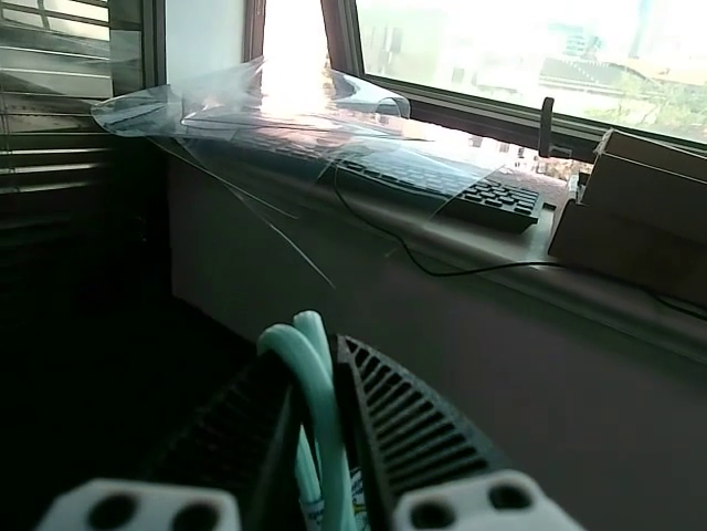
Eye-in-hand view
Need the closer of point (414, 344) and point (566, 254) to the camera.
point (566, 254)

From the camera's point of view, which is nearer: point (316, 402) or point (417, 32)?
point (316, 402)

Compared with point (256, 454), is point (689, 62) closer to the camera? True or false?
False.

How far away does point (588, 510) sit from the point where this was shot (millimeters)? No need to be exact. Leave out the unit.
487

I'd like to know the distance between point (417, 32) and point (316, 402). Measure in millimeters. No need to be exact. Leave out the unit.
1020

